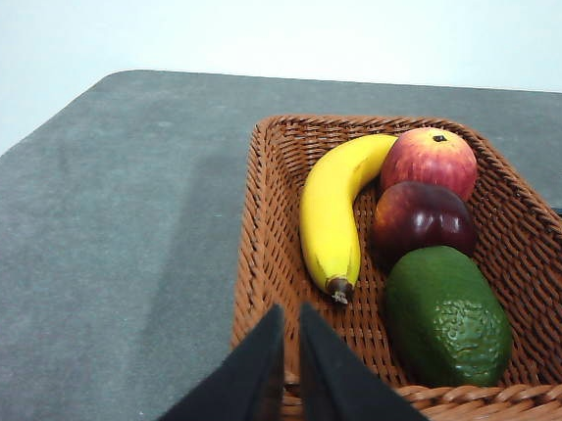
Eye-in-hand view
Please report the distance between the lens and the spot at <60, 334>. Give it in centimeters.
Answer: Close to 26.0 cm.
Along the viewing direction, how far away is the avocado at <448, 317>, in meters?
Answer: I'd say 0.206 m.
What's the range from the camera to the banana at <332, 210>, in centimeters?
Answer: Roughly 29.5 cm from the viewpoint.
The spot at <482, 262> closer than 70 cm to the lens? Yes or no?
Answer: yes
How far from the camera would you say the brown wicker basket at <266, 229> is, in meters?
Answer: Roughly 0.249 m from the viewpoint.
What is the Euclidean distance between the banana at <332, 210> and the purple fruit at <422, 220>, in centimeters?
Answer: roughly 5.8 cm
